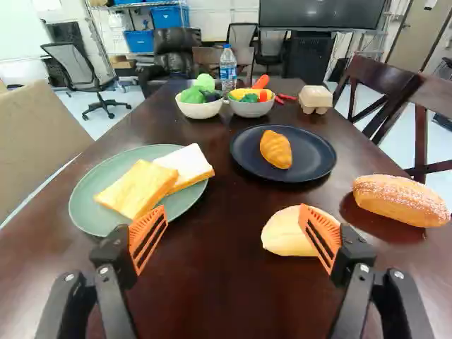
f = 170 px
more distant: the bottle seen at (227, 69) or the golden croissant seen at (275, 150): bottle
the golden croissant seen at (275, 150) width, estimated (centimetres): 7.4
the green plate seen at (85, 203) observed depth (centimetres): 30.2
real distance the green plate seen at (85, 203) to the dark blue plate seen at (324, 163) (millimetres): 493
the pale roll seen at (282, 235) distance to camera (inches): 8.4
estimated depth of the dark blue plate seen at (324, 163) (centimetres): 38.6
